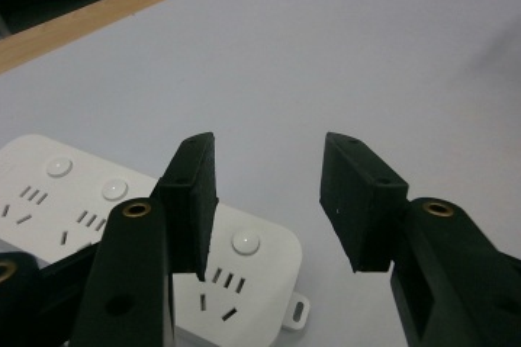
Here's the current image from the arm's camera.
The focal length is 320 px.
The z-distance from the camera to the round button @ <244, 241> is 0.170 m.
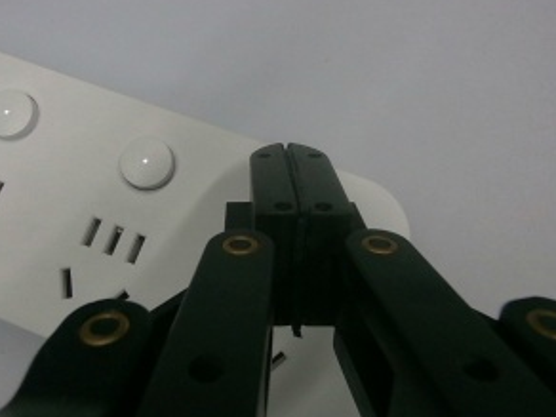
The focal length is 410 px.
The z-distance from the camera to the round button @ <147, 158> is 0.113 m.
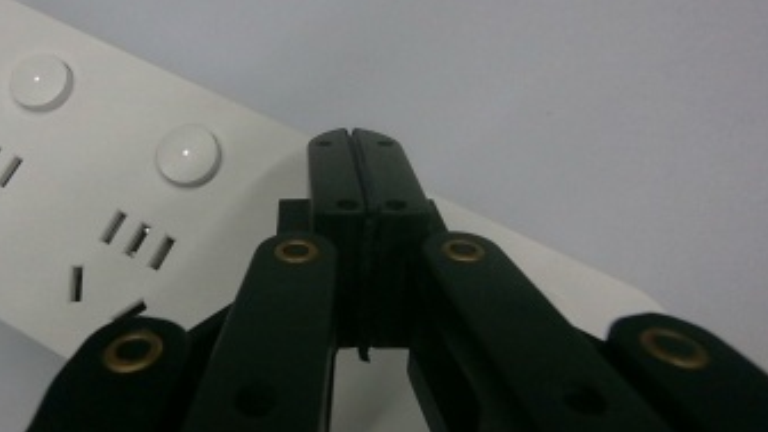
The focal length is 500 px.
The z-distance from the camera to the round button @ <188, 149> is 0.115 m.
